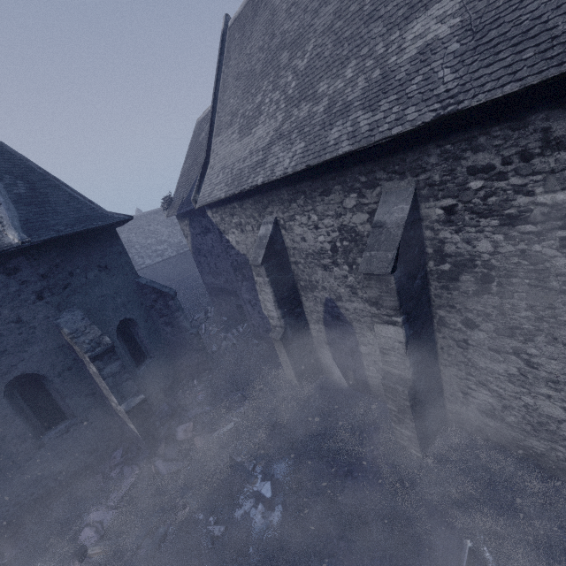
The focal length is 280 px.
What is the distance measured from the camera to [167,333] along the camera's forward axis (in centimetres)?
1146

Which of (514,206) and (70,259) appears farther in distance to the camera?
(70,259)

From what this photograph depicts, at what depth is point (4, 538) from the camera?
7.55m

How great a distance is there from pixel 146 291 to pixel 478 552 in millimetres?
11251

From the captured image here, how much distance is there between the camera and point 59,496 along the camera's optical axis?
8.30m

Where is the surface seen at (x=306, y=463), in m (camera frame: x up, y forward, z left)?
(-4.66, 7.29, -0.60)

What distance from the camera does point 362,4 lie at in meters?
5.75

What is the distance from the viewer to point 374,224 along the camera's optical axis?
5406 mm

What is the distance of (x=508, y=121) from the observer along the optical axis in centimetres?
375

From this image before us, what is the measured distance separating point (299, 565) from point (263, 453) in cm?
265

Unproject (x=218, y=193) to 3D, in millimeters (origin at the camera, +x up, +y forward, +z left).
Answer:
(3152, 9938, 2251)

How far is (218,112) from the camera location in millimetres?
11531

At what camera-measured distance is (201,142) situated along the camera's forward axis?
1509 centimetres

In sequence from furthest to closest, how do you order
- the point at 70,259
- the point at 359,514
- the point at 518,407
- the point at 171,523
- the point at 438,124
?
the point at 70,259 > the point at 171,523 > the point at 359,514 > the point at 518,407 > the point at 438,124

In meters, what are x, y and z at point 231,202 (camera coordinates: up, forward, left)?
(2.87, 10.16, 1.86)

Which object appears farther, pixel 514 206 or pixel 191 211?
pixel 191 211

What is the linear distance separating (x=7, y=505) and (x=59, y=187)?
9.44 m

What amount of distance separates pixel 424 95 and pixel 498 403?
226 inches

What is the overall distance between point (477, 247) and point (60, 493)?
40.7 ft

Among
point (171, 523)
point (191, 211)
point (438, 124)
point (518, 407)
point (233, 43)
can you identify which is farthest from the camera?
point (191, 211)

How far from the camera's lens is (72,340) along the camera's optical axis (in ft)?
25.2

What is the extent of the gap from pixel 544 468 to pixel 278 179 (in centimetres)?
848

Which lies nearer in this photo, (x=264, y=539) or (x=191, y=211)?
(x=264, y=539)
